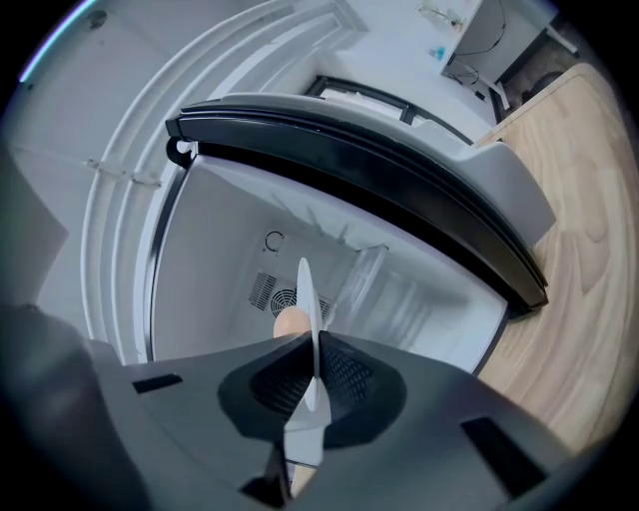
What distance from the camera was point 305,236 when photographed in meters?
0.325

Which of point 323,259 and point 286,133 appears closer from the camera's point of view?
point 286,133

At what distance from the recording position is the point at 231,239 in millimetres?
251

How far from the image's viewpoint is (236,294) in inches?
13.39

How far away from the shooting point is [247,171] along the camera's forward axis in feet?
0.408

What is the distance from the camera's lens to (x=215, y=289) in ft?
0.875

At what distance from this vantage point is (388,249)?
0.153m

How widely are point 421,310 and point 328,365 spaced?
255mm

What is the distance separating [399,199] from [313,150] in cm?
7.2

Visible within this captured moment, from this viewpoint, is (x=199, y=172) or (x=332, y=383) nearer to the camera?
(x=332, y=383)

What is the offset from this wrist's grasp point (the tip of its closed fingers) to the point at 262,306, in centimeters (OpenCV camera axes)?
(-13.0, 6.4, 23.3)

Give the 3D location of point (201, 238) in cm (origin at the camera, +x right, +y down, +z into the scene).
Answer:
(-16.9, -2.9, 18.3)

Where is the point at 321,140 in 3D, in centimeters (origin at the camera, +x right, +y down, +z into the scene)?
(0.2, -7.7, 8.3)

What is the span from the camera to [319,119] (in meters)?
0.075

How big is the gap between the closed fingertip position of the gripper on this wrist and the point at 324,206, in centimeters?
10.1

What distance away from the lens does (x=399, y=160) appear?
7.6cm

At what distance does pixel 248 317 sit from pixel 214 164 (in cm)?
33.7

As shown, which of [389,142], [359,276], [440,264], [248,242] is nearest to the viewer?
[389,142]

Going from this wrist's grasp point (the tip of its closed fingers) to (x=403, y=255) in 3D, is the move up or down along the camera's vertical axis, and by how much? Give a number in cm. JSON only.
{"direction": "up", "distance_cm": 5.5}

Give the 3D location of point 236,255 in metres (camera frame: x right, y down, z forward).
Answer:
(-0.176, -0.007, 0.295)

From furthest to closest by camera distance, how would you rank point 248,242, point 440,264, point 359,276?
1. point 248,242
2. point 359,276
3. point 440,264

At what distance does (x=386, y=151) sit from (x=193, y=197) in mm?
206

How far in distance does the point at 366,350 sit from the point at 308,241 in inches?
10.74

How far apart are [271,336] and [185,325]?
0.646ft

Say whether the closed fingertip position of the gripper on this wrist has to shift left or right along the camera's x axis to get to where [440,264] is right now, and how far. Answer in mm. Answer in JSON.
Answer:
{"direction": "right", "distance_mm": 121}

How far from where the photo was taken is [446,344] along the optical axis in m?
0.167

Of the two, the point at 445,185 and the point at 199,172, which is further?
the point at 199,172
